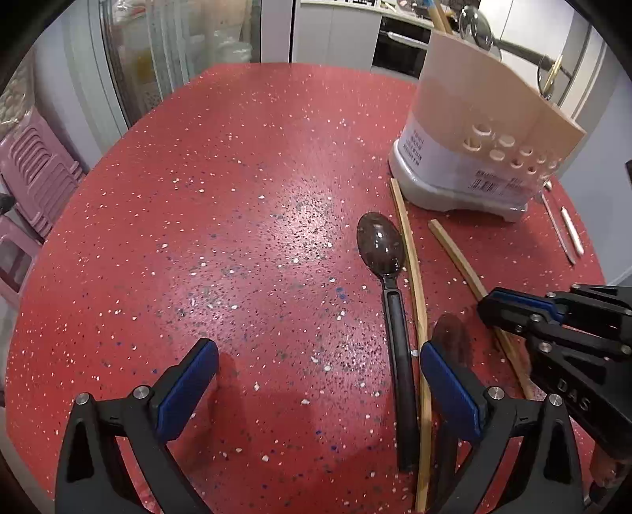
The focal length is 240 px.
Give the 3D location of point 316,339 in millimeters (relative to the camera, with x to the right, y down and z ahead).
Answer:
(-2, 36, 124)

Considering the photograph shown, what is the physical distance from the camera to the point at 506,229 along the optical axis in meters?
0.183

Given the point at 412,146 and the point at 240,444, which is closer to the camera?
the point at 240,444

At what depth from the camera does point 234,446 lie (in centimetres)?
9.3

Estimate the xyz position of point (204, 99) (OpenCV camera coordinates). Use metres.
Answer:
(-0.154, -0.229, 0.242)

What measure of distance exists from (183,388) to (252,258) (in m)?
0.087

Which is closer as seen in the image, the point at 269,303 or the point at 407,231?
the point at 269,303

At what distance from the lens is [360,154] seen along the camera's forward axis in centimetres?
20.4

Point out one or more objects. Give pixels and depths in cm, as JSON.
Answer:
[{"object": "spoon", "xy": [383, 253], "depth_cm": 14.3}, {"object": "red table", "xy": [237, 198], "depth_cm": 16.2}]

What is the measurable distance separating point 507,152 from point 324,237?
0.152m

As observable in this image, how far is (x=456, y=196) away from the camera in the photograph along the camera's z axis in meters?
0.163

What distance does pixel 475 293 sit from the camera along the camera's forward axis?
5.70 inches

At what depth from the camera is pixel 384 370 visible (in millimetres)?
119

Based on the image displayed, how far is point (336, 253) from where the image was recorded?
151mm

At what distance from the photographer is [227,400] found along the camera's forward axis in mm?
104

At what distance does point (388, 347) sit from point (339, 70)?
0.484m

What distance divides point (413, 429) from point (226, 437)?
0.096 m
